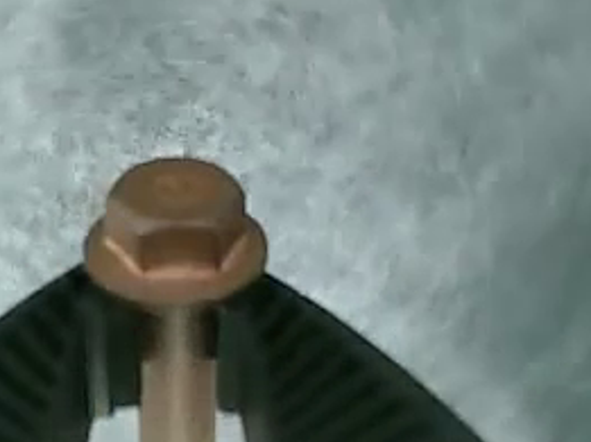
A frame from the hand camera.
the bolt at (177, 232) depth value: 0.12 m
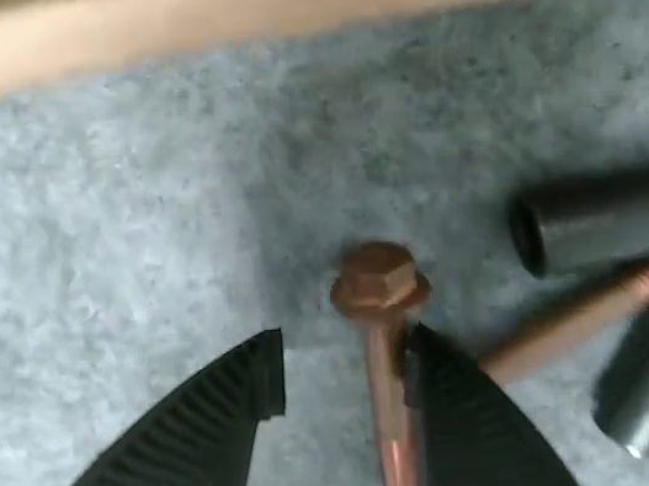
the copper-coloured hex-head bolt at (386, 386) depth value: 0.13 m
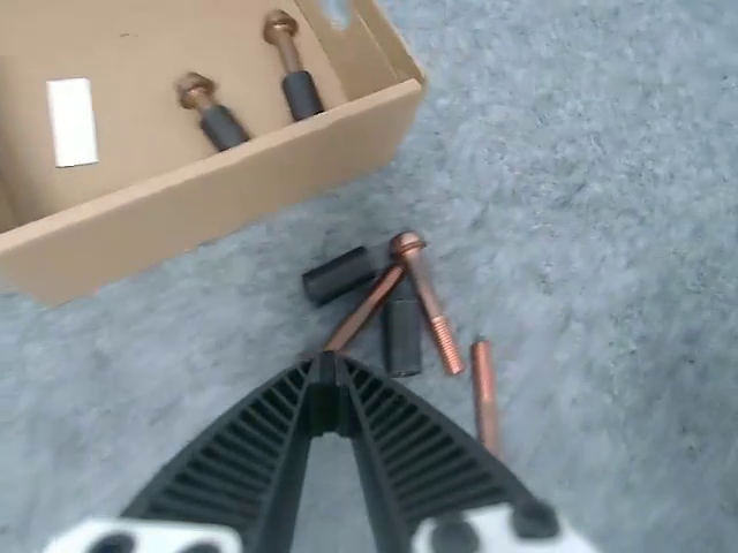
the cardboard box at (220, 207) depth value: 0.23 m
